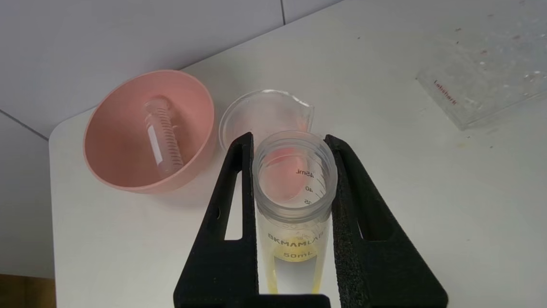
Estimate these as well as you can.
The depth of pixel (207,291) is 6.8 centimetres.
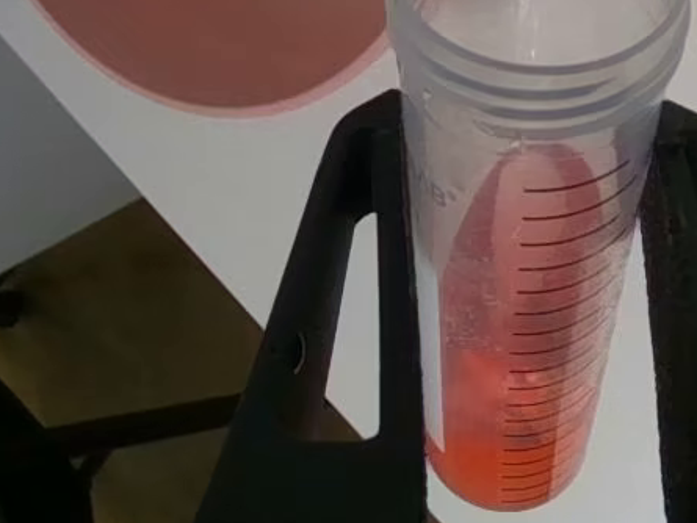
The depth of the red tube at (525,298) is 12.4 centimetres.
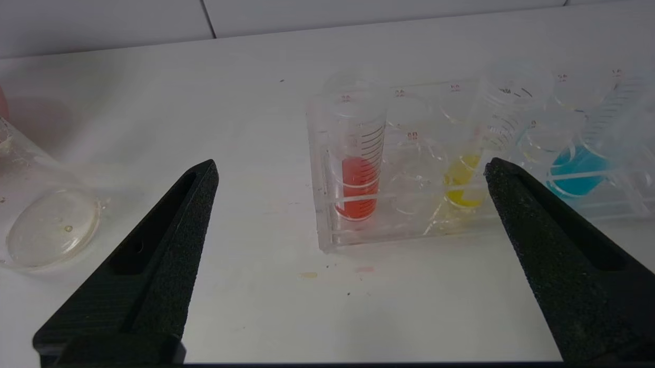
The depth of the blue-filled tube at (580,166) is 22.1 centimetres.
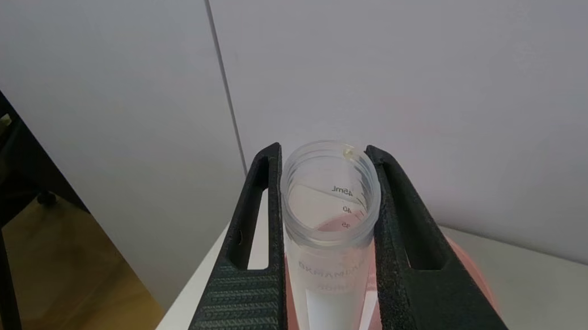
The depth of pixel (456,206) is 35.0 centimetres.
